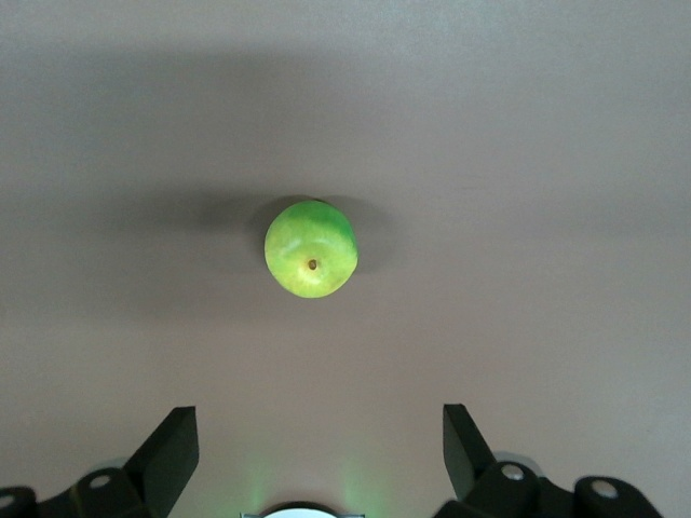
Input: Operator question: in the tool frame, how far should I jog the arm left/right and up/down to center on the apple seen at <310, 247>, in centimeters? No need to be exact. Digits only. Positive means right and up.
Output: (-2, 5)
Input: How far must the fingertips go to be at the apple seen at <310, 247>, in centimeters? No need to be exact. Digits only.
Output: 19
